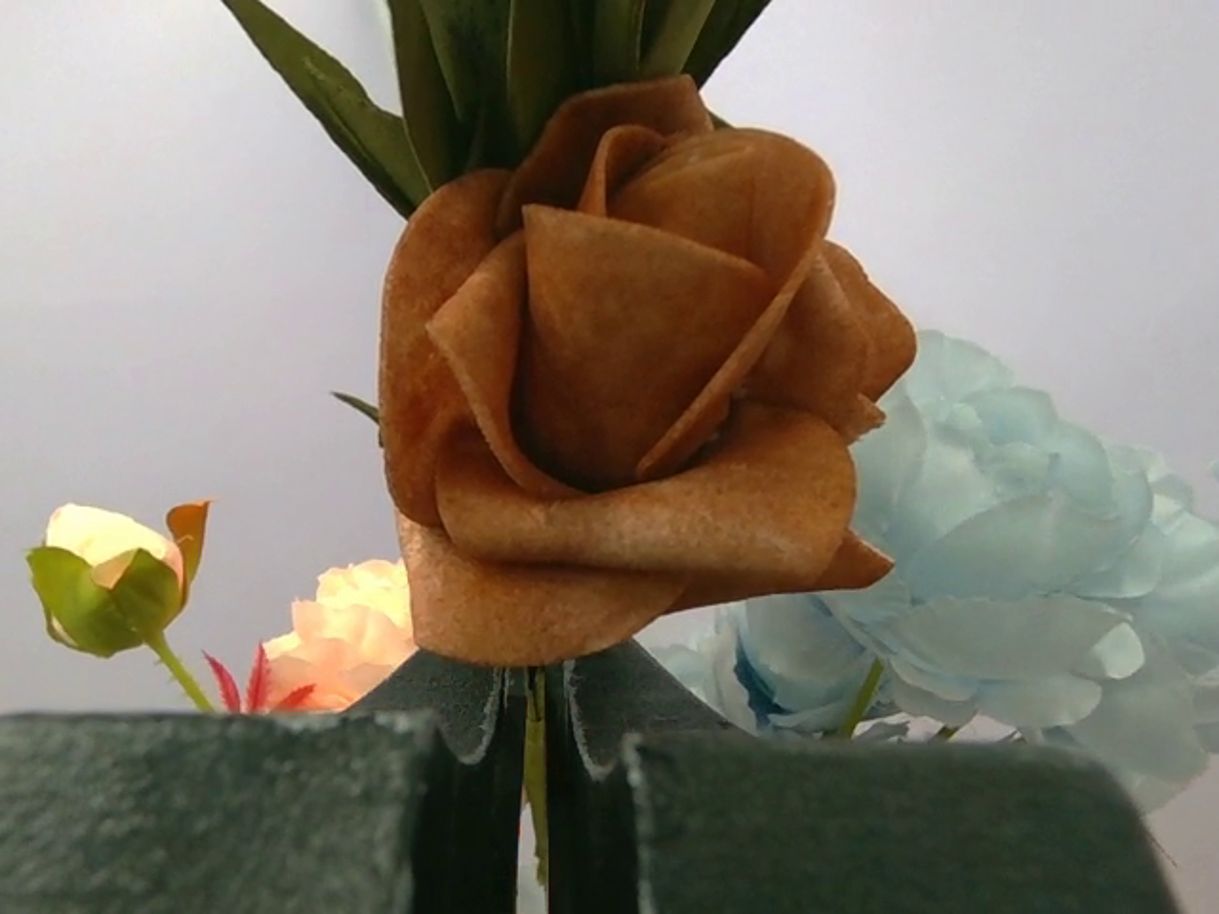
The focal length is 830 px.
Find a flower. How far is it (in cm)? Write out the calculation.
Pixel: (644, 353)
Opposite edges: (592, 92), (687, 607)
Apparent size = √((687 − 592)² + (607 − 92)²) = 524 px
Physical size ≈ 5.1 cm
Depth = focal length × physical size ÷ apparent size = 830 × 5.1 ÷ 524 = 8.1 cm
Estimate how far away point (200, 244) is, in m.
0.390
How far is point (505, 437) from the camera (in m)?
0.073
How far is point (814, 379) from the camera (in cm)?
8.2
